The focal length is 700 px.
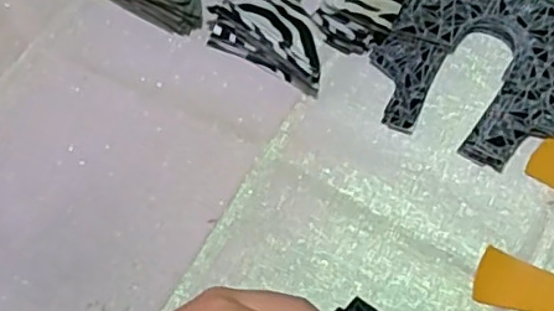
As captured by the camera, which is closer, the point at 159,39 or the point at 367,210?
the point at 367,210

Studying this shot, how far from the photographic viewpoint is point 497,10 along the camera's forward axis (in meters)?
0.701

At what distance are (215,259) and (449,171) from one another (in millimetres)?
233

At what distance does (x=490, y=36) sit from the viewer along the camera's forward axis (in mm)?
733

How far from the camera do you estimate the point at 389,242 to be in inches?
24.72

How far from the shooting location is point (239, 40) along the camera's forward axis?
715 millimetres

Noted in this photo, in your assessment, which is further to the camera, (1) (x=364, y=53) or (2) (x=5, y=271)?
(1) (x=364, y=53)

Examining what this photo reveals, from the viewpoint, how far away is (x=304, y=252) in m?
0.625

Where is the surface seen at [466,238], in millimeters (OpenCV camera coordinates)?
(169, 74, 621)

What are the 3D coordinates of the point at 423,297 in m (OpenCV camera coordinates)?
(0.127, 0.123, 0.602)

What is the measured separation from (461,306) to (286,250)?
159 millimetres

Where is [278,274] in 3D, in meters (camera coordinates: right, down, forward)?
(0.001, 0.105, 0.616)

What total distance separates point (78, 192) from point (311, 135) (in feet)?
0.749

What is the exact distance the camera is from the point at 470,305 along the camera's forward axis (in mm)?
596

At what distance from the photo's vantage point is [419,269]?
61.4cm

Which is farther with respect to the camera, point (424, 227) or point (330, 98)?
point (330, 98)

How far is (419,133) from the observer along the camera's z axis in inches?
26.54

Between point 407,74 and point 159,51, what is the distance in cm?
25.4

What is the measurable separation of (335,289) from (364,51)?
248mm

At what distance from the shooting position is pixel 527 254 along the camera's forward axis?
2.055 ft

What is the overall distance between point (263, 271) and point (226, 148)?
0.427 feet
